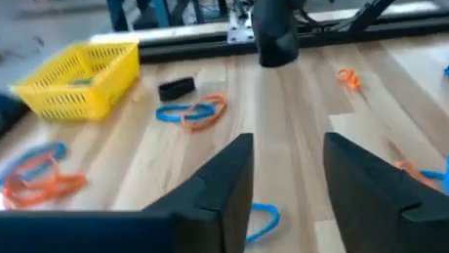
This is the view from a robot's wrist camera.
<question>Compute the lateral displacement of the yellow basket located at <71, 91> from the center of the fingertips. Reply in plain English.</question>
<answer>To be in line with the yellow basket located at <71, 91>, the fingertips should slide 24.7 cm to the left.</answer>
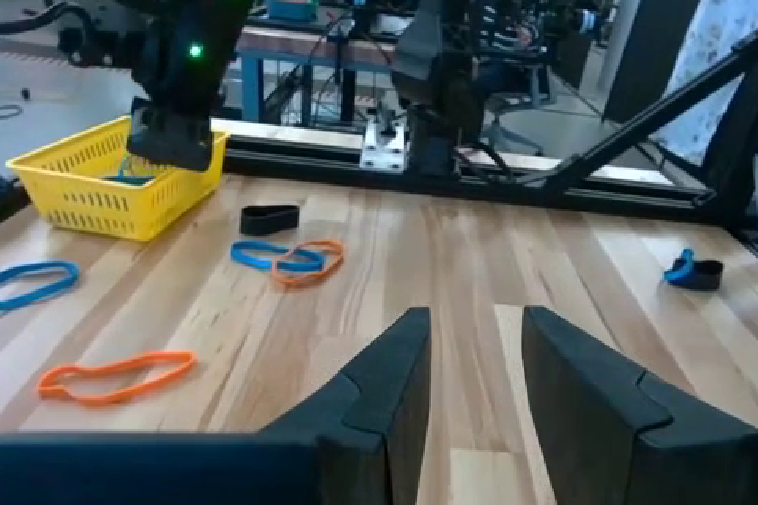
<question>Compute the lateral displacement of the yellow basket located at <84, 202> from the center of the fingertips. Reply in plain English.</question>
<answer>To be in line with the yellow basket located at <84, 202>, the fingertips should slide 28.8 cm to the left.</answer>
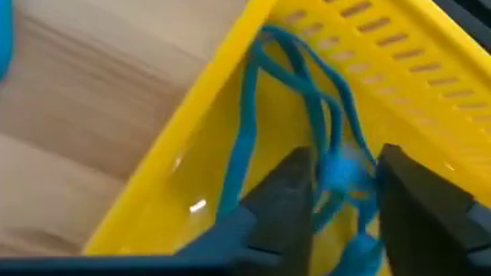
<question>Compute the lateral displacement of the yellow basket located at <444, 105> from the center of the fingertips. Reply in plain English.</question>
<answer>To be in line with the yellow basket located at <444, 105>, the fingertips should slide 3.4 cm to the right.</answer>
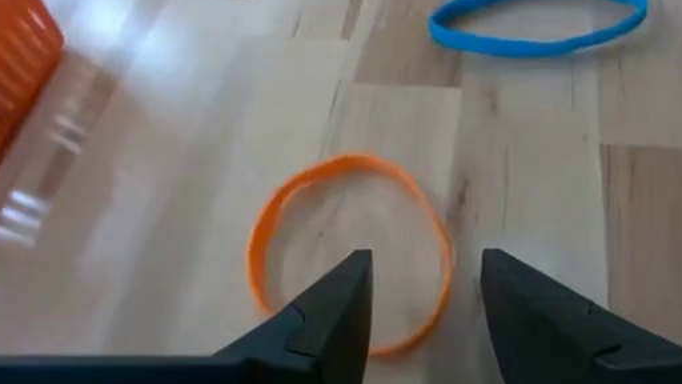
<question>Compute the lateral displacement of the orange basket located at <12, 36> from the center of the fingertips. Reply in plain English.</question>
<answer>To be in line with the orange basket located at <12, 36>, the fingertips should slide 14.9 cm to the left.</answer>
